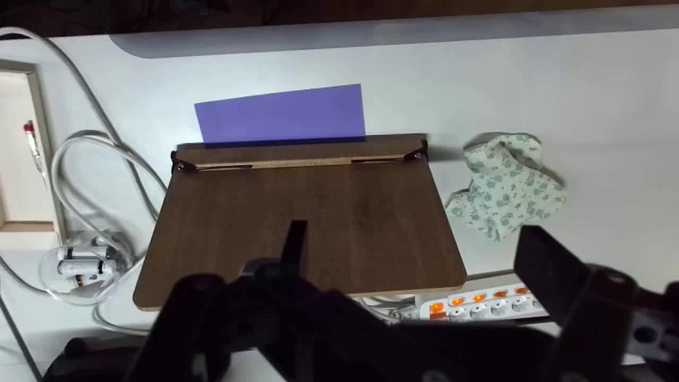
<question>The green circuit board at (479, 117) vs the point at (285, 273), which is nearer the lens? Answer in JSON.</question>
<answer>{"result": null}</answer>
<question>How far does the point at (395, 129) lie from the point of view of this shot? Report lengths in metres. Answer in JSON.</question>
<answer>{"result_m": 0.641}</answer>
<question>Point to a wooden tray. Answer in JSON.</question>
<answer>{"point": [44, 158]}</answer>
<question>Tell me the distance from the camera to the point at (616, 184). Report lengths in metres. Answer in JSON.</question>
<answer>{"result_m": 0.720}</answer>
